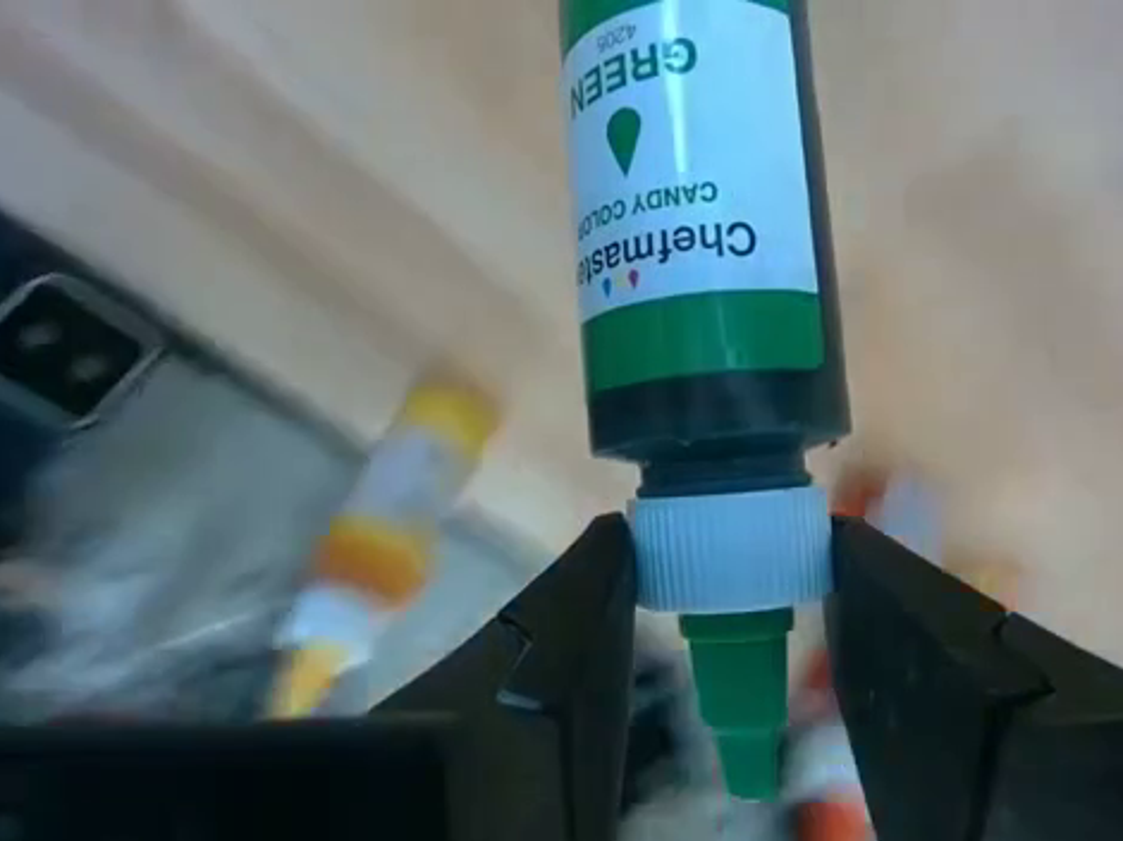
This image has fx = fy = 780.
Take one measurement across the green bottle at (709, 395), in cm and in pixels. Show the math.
Real span ≈ 3.4 cm
Endpoints: (586, 406), (848, 384)
Span in pixels = √((848 − 586)² + (406 − 384)²) = 263 px
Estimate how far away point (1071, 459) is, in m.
0.226
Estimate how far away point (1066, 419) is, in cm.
21.4
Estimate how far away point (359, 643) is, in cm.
23.7
